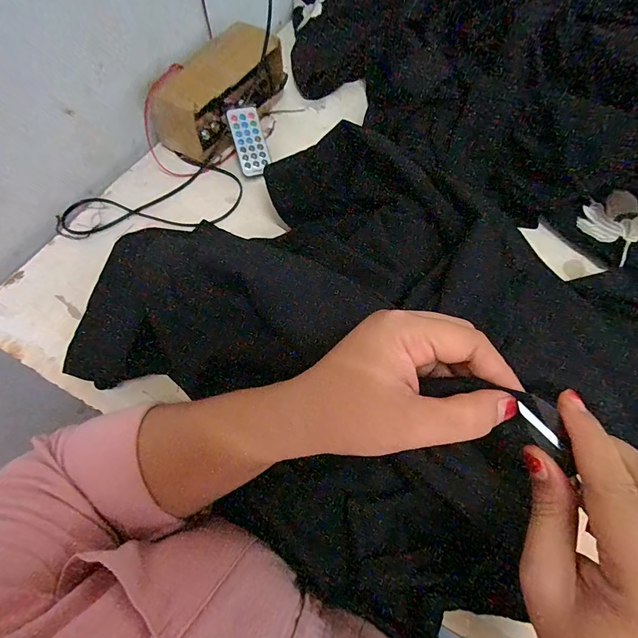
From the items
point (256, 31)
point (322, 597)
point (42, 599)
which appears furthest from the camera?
point (256, 31)

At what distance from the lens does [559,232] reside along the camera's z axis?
44.6cm

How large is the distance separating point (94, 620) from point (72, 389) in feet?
0.80

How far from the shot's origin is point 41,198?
0.41 m

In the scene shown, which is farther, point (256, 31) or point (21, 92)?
point (256, 31)

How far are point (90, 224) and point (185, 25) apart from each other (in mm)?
269

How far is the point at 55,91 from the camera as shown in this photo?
0.38 meters

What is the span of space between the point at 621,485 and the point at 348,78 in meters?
0.58

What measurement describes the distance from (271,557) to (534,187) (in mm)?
470

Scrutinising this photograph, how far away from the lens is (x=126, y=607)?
0.607 feet

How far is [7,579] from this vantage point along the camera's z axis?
0.18 m

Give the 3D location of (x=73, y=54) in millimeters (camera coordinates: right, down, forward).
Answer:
(-245, -264, 380)

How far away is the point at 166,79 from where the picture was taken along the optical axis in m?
0.44

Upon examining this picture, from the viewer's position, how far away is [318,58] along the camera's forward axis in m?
0.57

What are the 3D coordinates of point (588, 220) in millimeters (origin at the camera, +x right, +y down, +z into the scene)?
(304, -112, 430)

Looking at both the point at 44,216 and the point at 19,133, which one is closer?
the point at 19,133

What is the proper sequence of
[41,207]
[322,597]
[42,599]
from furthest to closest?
[41,207]
[322,597]
[42,599]

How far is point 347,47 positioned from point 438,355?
559mm

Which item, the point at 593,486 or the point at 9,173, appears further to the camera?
the point at 9,173

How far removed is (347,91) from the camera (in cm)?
55.2

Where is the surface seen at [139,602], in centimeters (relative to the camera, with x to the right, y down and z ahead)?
(-8.9, 14.0, 18.8)

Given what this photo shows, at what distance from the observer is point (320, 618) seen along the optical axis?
248 mm

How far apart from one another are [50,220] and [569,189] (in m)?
0.59
